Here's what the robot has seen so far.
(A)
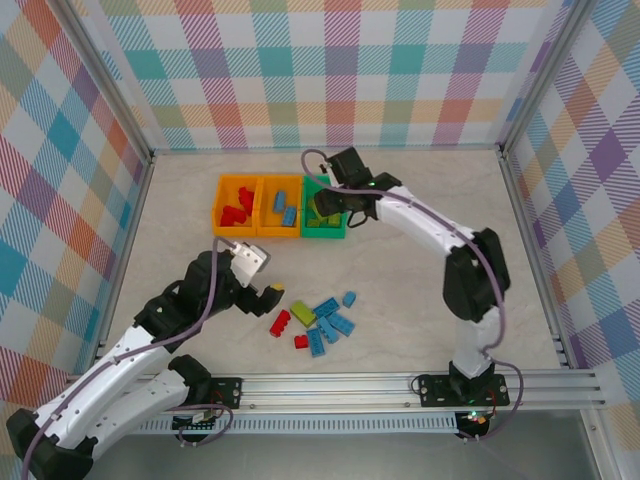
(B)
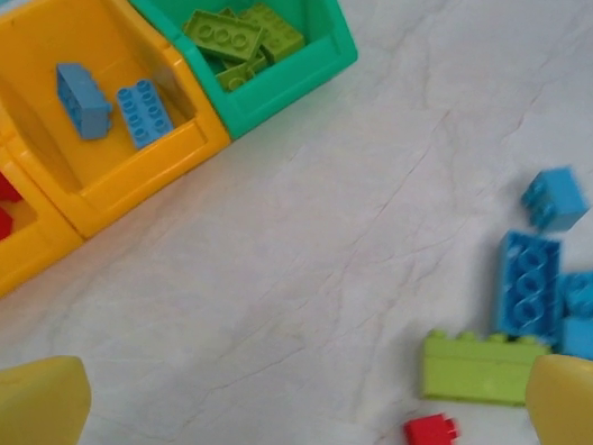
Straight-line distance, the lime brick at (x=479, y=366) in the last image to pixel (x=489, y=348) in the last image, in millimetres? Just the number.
11
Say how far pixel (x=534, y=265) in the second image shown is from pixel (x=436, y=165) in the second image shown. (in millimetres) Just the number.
98
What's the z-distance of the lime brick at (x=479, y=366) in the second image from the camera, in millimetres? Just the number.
228
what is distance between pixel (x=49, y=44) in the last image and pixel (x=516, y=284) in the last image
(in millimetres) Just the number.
390
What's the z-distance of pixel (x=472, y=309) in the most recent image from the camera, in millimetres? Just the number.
272
